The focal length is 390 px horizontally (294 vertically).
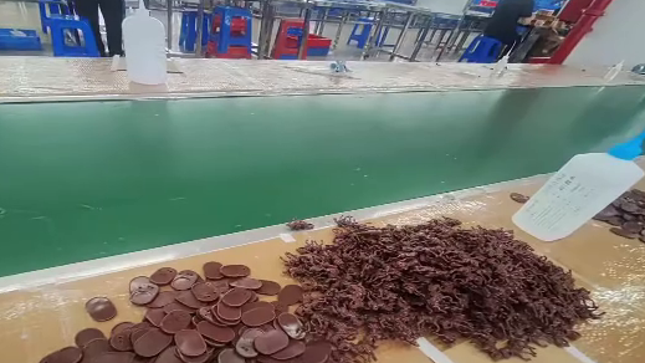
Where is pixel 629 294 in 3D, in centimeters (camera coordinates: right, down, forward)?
(37.2, 19.0, 52.0)

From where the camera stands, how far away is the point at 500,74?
6.458ft

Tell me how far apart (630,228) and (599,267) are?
197mm

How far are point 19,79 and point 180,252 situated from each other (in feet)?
2.46

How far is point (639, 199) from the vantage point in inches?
32.78

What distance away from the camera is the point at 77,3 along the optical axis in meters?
2.94

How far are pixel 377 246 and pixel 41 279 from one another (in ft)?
1.21

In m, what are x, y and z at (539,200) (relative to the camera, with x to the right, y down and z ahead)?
(0.297, 0.042, 0.602)

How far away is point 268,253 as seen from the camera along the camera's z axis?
43.3 cm

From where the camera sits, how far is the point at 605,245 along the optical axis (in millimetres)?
642

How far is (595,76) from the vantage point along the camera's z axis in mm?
2249

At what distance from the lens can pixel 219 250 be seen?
16.66 inches

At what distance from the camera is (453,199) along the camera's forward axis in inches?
26.80

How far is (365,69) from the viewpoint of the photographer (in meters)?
1.52

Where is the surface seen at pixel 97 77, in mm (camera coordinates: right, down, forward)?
(-544, -327, 912)

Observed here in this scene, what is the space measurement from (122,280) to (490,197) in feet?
1.97
